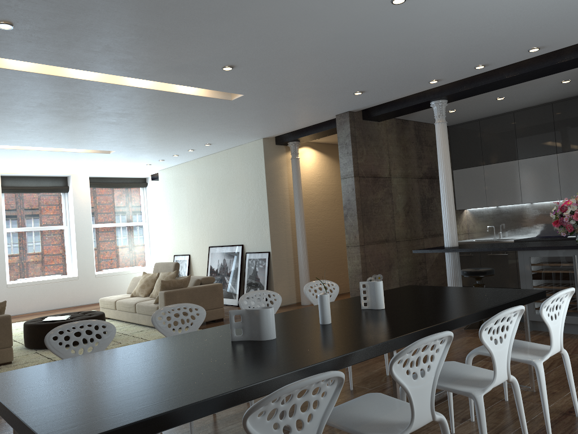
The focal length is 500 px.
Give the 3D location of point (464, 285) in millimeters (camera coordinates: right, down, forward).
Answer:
(2989, 1156, 8510)

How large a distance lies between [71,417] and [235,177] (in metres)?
7.98

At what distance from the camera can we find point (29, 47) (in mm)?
4168

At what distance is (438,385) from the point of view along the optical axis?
2604 mm

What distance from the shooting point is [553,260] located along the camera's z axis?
532 cm

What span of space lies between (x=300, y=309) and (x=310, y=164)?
6.21m

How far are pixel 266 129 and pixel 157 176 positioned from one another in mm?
5261

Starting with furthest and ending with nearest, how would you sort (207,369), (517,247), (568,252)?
1. (517,247)
2. (568,252)
3. (207,369)

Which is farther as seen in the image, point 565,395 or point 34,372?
point 565,395

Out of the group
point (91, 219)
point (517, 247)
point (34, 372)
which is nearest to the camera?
point (34, 372)

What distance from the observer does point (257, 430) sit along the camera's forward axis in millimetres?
1529

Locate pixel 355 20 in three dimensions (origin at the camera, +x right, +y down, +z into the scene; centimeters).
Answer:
(55, -162, 414)

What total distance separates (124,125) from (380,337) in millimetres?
5724

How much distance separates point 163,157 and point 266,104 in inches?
162

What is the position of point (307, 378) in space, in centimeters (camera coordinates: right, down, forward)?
(6, 50, 156)

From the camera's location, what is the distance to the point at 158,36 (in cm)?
416

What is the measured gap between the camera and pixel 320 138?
30.7 feet

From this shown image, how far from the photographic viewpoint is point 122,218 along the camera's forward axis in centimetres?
1262

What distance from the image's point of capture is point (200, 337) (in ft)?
9.47

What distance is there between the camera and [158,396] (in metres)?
1.83

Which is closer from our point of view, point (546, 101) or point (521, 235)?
point (546, 101)

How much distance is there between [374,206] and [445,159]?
1330mm

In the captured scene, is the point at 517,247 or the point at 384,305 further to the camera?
the point at 517,247
